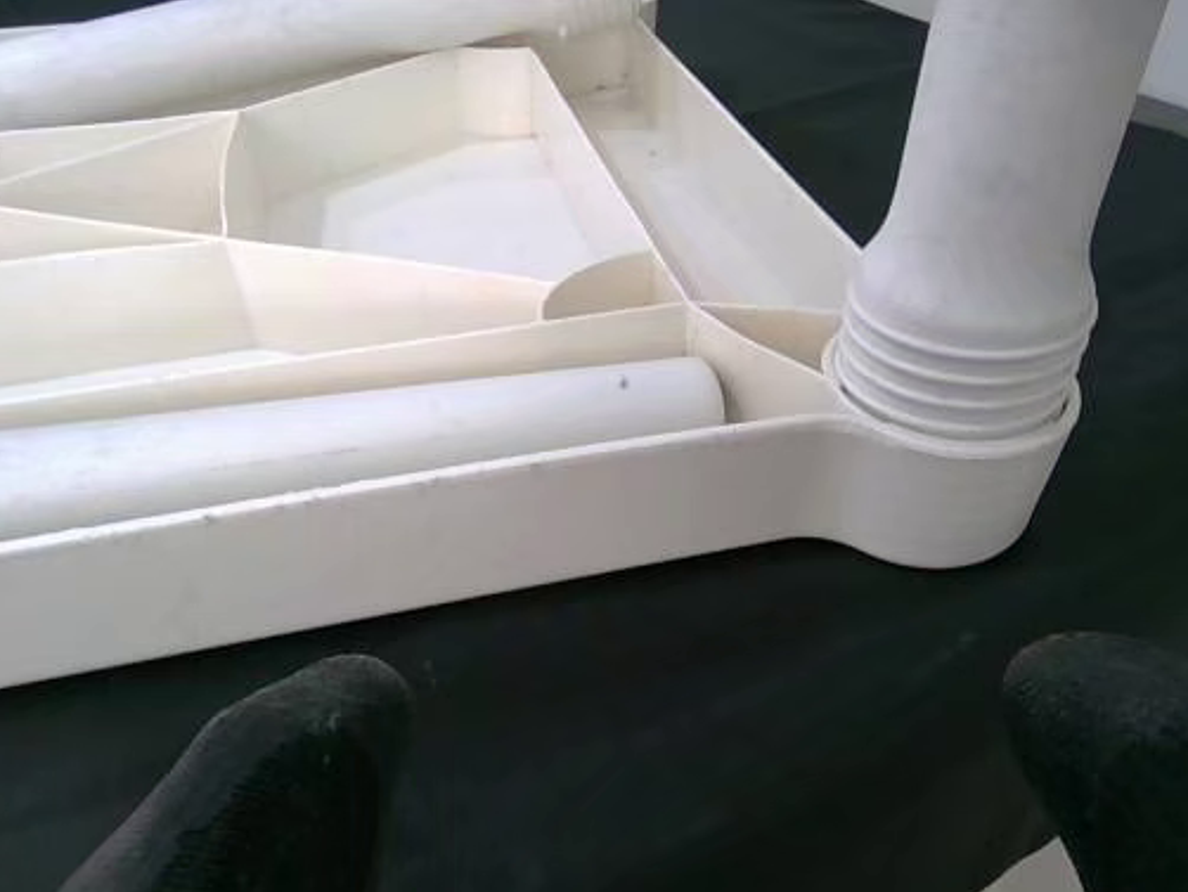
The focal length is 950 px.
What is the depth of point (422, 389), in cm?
19.3
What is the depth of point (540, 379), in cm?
19.8
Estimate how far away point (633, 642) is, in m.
0.196
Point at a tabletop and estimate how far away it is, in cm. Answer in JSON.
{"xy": [479, 495], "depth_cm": 17.3}
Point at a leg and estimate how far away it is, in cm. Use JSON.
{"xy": [976, 304], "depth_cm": 16.8}
